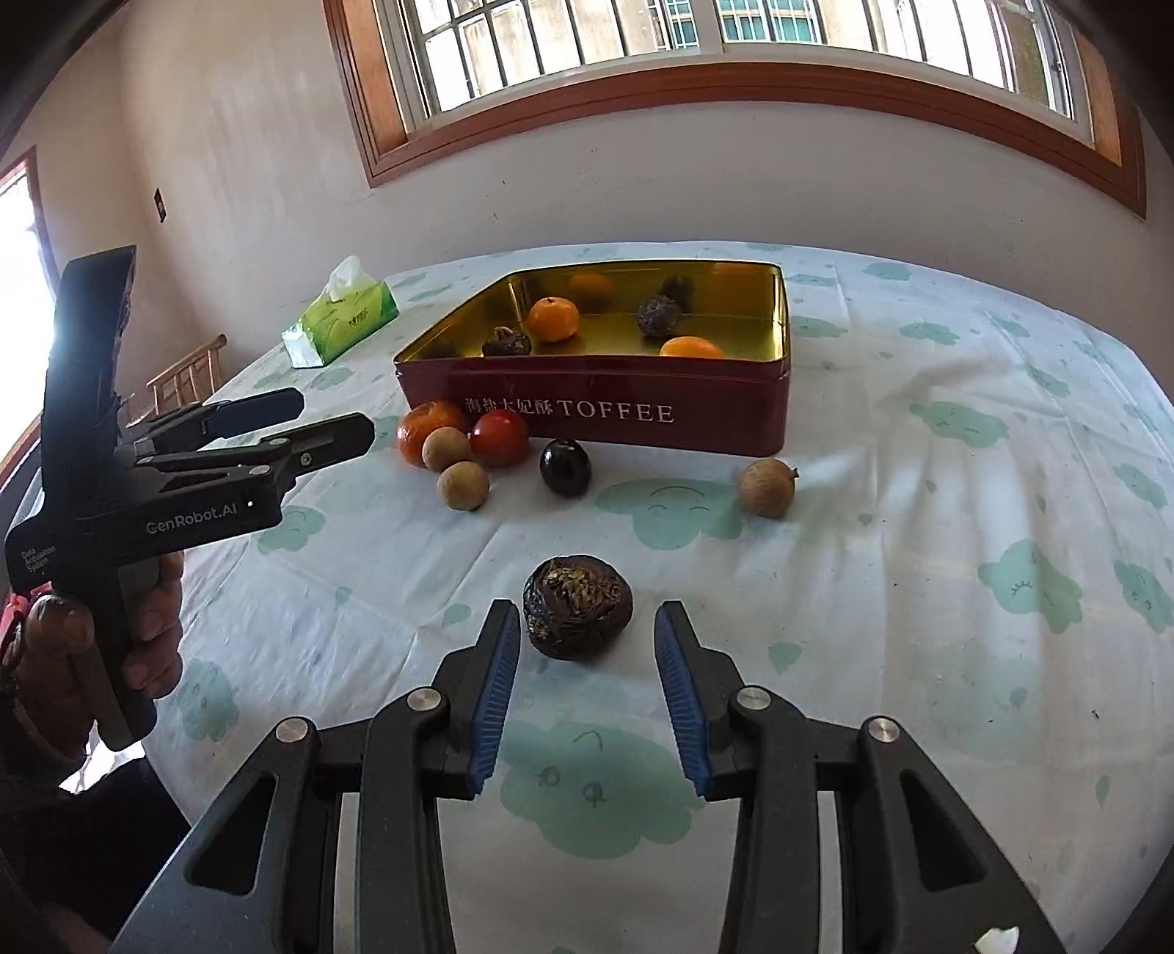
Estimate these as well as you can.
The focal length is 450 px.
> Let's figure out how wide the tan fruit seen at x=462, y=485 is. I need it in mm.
26 mm
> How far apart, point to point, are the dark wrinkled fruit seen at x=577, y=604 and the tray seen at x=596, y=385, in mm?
120 mm
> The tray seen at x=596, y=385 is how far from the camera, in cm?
22.2 cm
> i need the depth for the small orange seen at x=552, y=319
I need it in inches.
13.3 in
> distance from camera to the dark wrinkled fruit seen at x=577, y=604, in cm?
14.6 cm
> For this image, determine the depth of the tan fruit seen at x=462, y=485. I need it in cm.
21.7 cm
